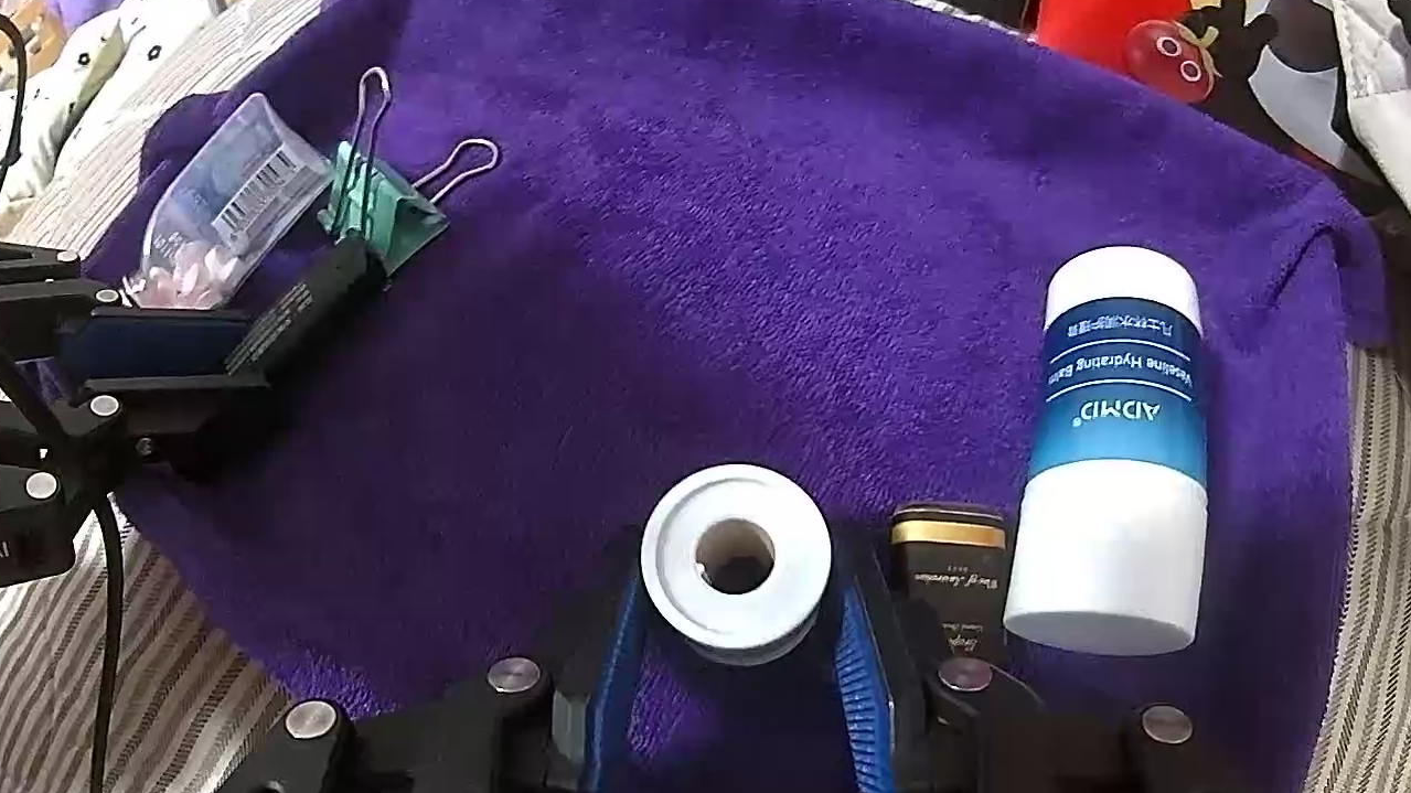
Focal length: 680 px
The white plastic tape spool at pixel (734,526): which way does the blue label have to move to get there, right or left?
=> left
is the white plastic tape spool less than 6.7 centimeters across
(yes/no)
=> yes
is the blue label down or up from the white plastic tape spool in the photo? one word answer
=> up
